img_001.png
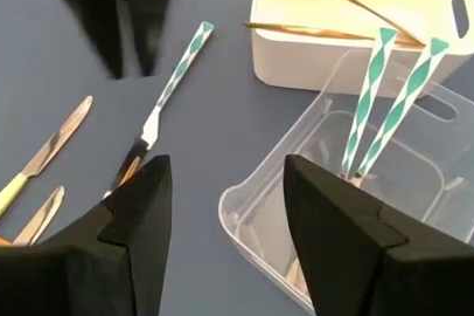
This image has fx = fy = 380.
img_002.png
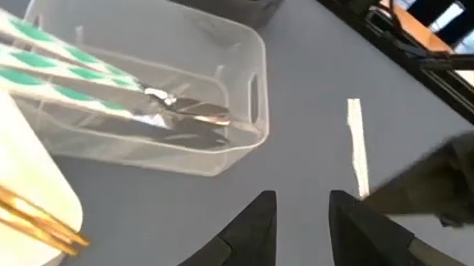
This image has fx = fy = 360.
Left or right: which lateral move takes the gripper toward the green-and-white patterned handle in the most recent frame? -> left
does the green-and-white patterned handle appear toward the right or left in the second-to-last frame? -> right
